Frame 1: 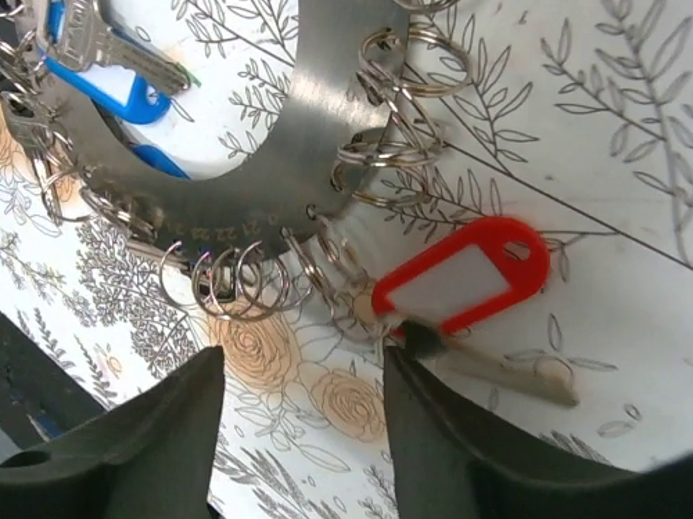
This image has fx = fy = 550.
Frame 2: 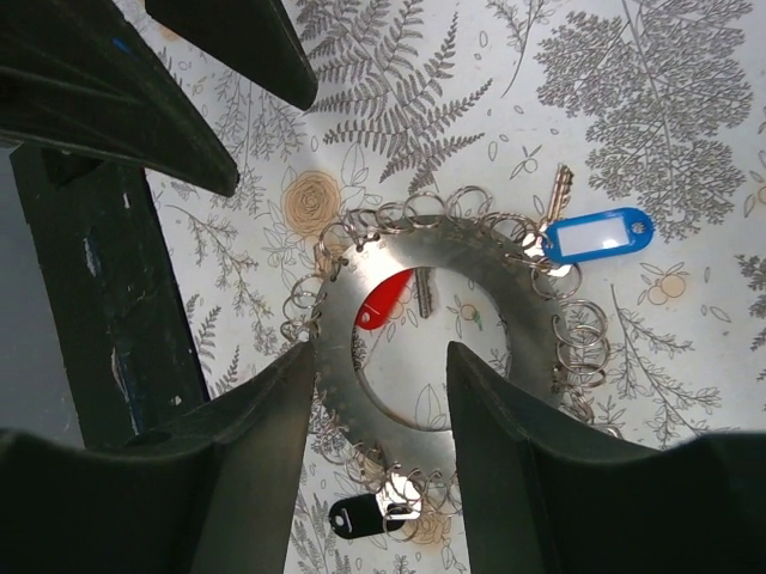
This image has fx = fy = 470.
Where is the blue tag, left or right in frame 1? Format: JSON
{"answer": "left"}
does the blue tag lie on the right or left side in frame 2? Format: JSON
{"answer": "right"}
